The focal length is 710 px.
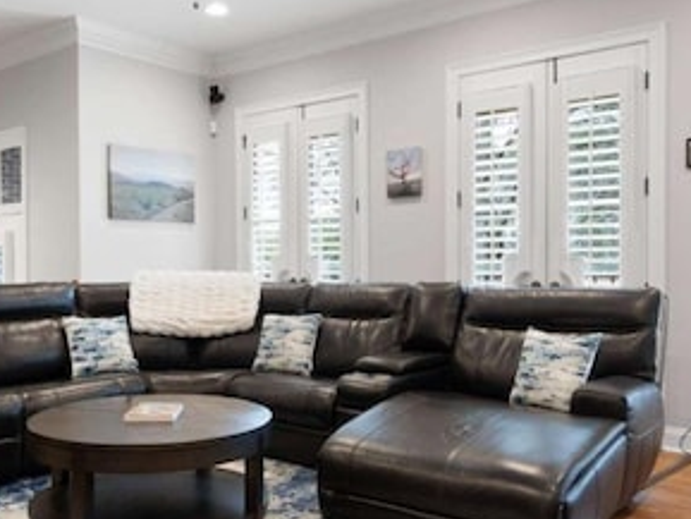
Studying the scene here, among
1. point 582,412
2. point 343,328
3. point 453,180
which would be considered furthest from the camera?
point 453,180

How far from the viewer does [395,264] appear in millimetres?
5417

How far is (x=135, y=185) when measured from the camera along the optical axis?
18.7 feet

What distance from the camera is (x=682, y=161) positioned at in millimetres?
4323

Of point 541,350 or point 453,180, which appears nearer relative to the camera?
point 541,350

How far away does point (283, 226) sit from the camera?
602cm

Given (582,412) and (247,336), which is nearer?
(582,412)

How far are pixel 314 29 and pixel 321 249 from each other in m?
1.79

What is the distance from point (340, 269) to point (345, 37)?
1.85m

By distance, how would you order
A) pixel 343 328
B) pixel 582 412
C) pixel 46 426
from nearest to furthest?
pixel 46 426
pixel 582 412
pixel 343 328

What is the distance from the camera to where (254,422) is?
2.78 metres

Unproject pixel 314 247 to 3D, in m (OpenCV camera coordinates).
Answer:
(-0.28, -0.09, 5.84)

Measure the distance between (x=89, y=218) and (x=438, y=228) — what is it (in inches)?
105

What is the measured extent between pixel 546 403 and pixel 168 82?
14.1 ft

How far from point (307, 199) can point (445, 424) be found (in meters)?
3.24

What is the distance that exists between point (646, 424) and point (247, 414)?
1.72 meters

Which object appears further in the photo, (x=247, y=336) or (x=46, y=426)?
(x=247, y=336)

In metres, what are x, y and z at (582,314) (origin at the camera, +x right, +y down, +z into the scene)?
(1.16, 0.28, 3.66)

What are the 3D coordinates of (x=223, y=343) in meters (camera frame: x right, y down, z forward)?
(-0.81, 0.55, 4.57)

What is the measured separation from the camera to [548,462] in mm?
2514

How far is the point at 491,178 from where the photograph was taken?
4.98 meters

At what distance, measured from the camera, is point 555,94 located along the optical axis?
4.73 metres

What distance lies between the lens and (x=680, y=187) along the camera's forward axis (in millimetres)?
4322
